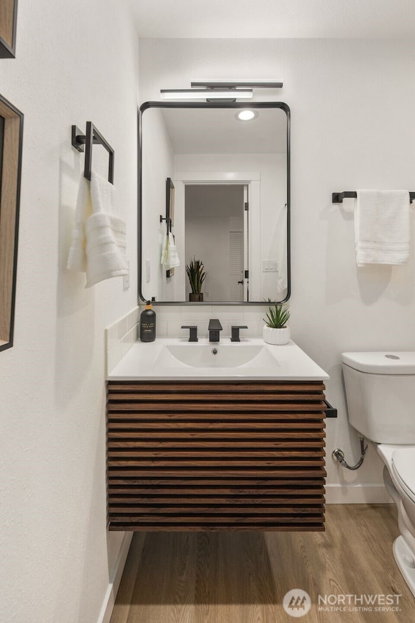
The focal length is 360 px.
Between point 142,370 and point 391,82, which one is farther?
point 391,82

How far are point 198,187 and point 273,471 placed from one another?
1317 mm

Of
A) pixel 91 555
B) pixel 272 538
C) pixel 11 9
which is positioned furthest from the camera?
pixel 272 538

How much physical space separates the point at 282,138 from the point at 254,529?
5.62ft

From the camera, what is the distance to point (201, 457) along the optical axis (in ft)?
3.97

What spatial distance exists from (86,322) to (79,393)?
193 millimetres

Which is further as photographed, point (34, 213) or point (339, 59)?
point (339, 59)

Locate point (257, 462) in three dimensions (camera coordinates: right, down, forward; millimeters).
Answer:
(168, 503, 1201)

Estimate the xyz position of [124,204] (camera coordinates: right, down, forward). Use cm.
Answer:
(-35, -45, 150)

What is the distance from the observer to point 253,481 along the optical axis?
120 centimetres

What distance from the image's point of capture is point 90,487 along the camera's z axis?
1046 mm

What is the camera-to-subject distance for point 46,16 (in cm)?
75

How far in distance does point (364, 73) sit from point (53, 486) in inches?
85.9

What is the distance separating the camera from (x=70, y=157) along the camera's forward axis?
2.91 feet

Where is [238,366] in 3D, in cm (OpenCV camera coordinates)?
(14, 25, 161)

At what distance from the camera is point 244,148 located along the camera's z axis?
1789mm

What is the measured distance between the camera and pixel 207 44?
1802mm

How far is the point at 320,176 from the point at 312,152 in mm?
127

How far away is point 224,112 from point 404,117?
907 millimetres

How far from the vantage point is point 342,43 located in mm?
1797

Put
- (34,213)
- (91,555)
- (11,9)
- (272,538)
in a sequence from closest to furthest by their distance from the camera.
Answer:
(11,9), (34,213), (91,555), (272,538)

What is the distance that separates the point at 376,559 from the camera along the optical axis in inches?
58.6
